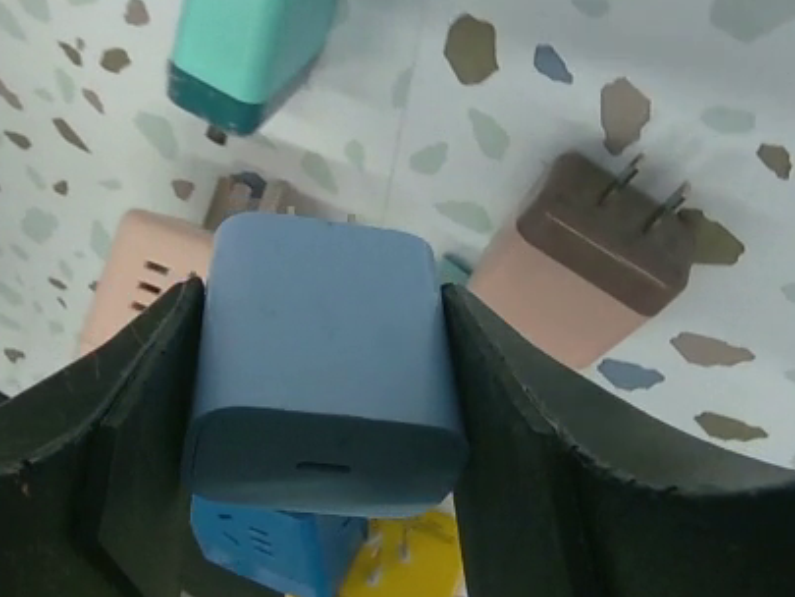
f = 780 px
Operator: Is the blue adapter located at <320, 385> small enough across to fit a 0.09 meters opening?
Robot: yes
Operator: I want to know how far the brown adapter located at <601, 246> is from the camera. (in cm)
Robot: I'd say 18.4 centimeters.
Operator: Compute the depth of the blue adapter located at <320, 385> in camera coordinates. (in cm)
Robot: Roughly 11.3 centimeters from the viewpoint.
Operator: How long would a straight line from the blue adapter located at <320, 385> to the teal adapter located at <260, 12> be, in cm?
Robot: Roughly 9.2 centimeters in a straight line.
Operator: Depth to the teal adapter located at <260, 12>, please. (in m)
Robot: Around 0.172 meters.
